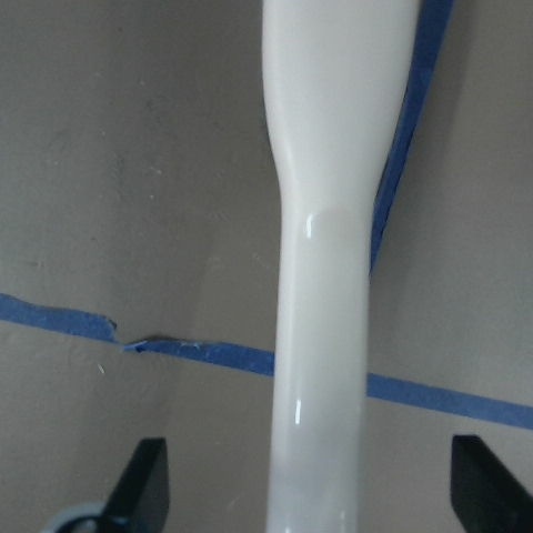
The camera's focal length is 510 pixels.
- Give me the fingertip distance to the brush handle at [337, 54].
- Close to 11.6 cm.
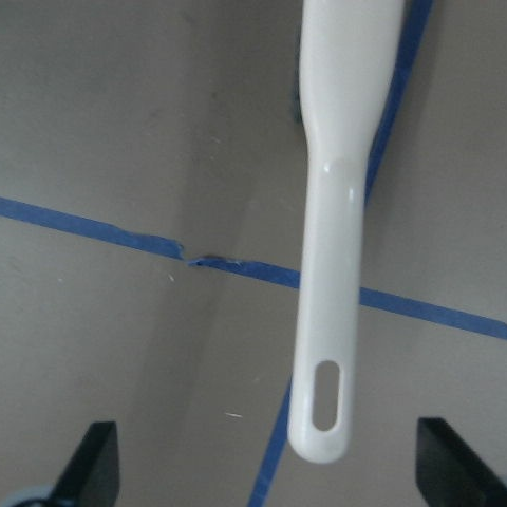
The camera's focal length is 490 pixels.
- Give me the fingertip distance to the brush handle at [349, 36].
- Close to 15.0 cm.
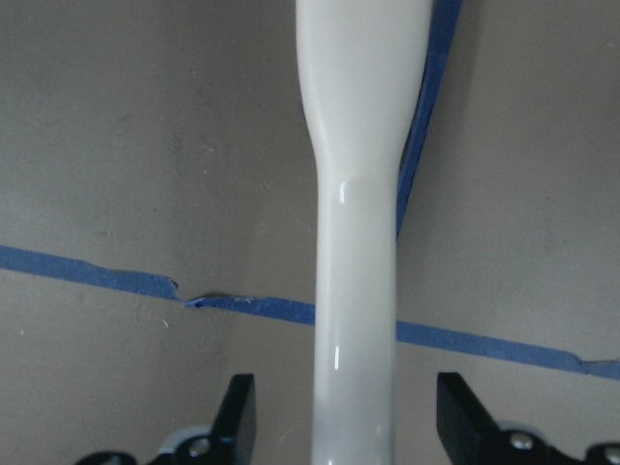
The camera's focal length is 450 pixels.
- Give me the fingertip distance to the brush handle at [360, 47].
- Close to 11.6 cm.
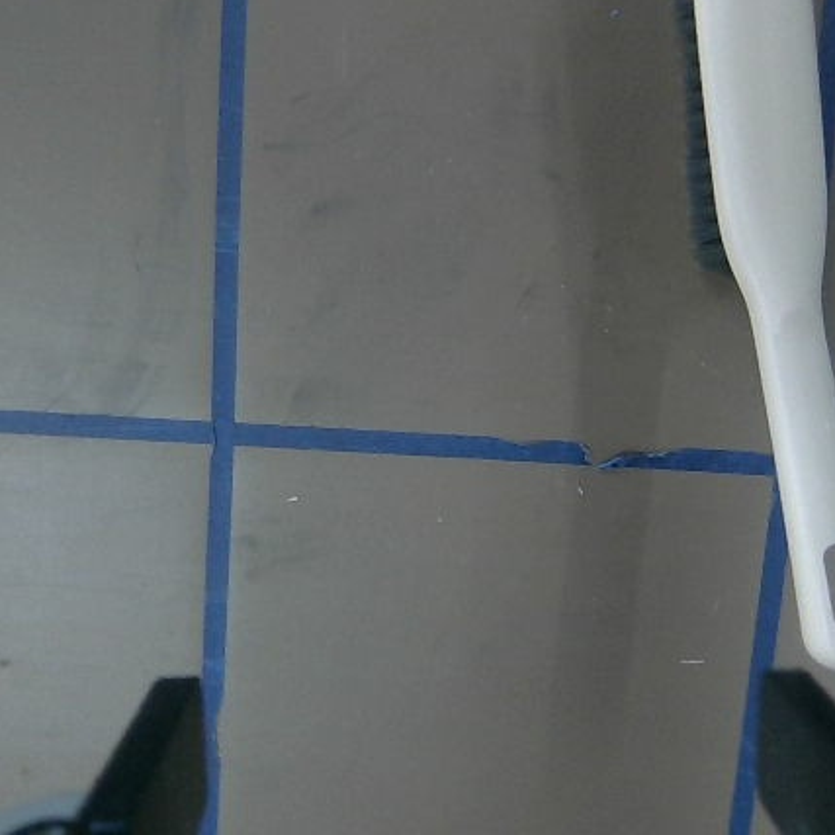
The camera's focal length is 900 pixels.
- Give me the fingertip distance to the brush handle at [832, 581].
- Close to 19.2 cm.
